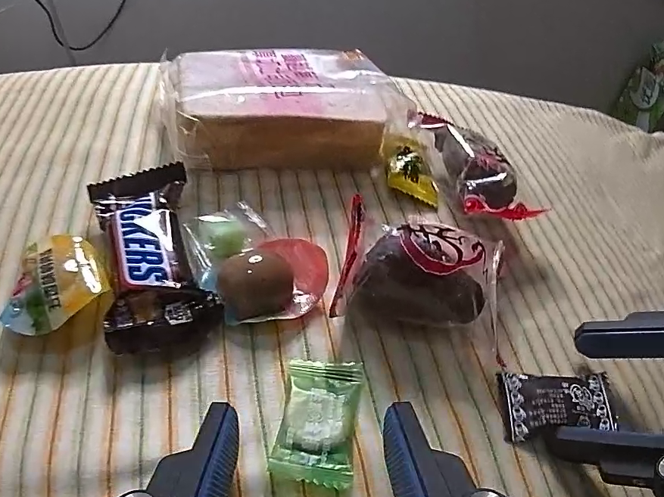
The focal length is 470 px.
1. Let's figure out how wide the green candy located at (317, 433) is. [mm]
23
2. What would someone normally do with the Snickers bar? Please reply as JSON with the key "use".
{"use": "eating as a sweet snack"}
3. I want to know how far the green candy located at (317, 433) is from the camera. [mm]
139
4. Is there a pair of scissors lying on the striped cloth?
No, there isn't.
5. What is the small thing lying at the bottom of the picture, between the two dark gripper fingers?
A green wrapped candy
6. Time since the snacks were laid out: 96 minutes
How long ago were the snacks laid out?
96 minutes
